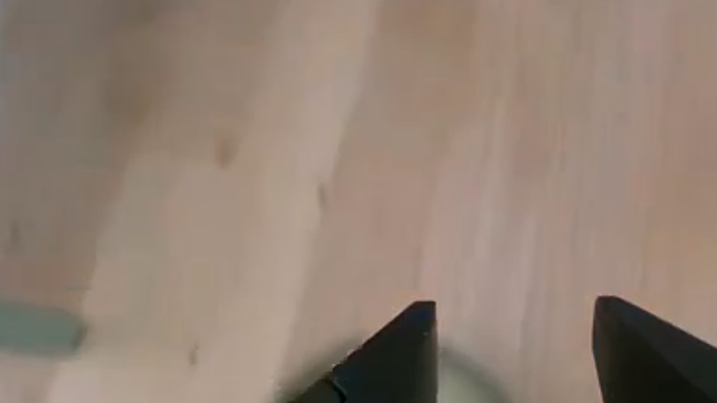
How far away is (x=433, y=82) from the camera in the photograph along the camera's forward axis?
0.907 feet

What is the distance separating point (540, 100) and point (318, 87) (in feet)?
0.337

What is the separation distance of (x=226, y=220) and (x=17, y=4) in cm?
16.7

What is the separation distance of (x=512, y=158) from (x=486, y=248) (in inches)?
1.69

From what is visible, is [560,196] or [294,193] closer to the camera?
[560,196]

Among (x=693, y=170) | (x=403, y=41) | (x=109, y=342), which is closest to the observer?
(x=693, y=170)

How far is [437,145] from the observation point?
0.266m

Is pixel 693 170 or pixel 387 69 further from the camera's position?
pixel 387 69

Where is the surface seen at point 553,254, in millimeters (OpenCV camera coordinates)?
(82, 22, 241)

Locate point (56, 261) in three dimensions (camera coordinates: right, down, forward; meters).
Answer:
(-0.129, 0.026, 0.281)

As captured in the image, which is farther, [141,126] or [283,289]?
[141,126]

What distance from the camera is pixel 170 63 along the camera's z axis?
30.5 cm

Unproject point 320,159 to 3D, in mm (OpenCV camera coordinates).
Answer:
(-16, -18, 274)

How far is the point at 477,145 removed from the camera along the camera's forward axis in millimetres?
263

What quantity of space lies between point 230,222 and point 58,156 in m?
0.090

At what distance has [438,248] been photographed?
0.251 m

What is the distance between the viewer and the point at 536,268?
0.789 ft

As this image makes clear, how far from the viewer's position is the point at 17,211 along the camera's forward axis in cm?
29.3

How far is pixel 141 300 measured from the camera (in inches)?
10.56

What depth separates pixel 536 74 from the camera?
0.269m

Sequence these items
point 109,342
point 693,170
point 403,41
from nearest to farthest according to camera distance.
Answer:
point 693,170
point 109,342
point 403,41

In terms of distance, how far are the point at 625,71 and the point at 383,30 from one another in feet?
0.380

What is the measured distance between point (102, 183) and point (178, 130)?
4.1 centimetres
